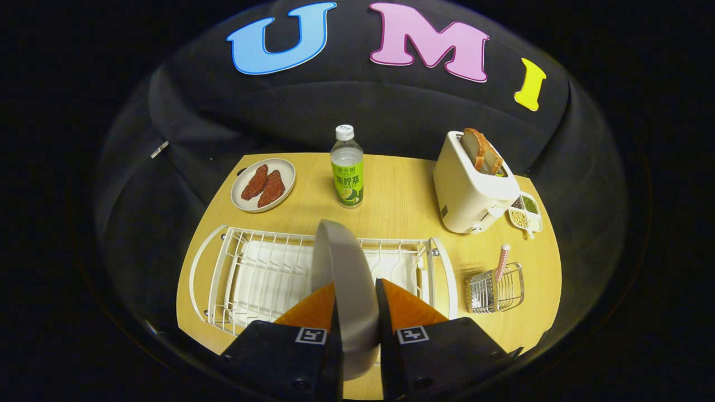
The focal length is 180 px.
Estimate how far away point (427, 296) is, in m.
0.285
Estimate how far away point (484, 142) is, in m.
0.259
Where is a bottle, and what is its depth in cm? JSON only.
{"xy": [347, 167], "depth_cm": 31.3}
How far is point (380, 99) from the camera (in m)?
0.429
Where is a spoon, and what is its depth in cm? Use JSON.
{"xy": [501, 262], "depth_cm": 20.9}
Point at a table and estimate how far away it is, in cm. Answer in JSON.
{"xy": [401, 206], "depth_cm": 43.0}
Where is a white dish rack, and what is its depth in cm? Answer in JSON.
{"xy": [262, 273], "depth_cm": 31.7}
